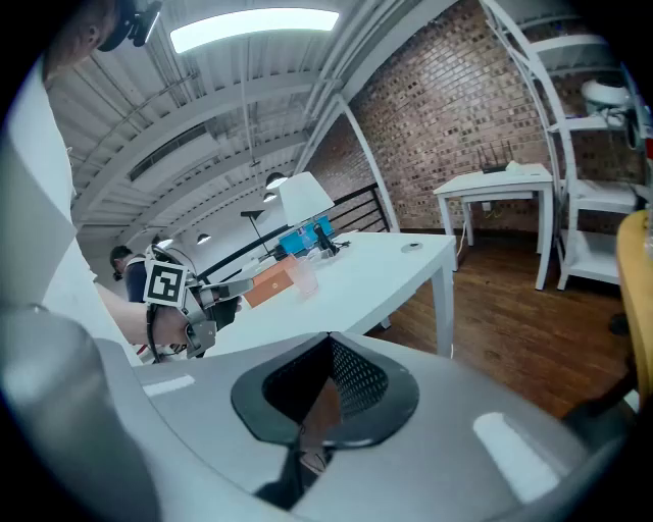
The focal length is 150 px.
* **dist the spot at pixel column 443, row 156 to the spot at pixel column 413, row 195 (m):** 0.736
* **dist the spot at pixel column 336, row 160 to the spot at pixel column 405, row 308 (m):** 3.294
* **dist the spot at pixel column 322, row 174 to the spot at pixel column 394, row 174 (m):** 2.403
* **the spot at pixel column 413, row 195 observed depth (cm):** 204.8
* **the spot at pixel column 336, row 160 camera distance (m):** 3.162
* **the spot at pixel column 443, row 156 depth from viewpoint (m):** 1.358
